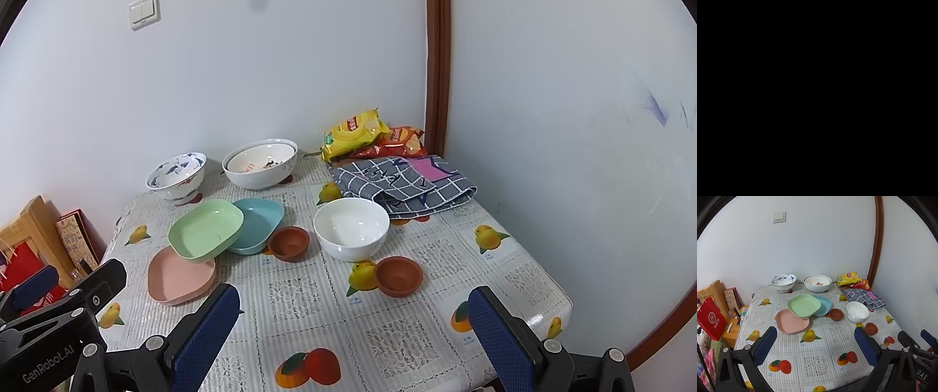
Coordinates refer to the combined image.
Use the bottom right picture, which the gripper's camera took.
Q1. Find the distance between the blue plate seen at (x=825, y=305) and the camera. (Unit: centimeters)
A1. Its depth is about 50.7 centimeters.

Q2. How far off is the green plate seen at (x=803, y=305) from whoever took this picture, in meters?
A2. The depth is 0.449 meters.

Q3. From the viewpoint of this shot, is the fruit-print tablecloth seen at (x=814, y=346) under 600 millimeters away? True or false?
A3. true

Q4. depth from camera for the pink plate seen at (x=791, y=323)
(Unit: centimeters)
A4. It's 39.4 centimeters away.

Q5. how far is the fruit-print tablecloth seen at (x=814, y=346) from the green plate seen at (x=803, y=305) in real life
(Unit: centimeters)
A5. Close to 20.7 centimeters.

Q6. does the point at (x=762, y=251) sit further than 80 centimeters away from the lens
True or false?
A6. false

